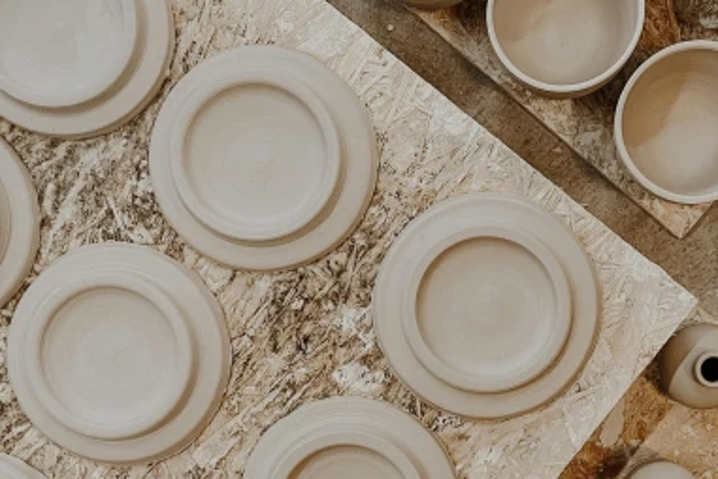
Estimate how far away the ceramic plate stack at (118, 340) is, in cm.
70.5
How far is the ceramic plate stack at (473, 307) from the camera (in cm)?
70.1
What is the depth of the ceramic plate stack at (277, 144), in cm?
70.3
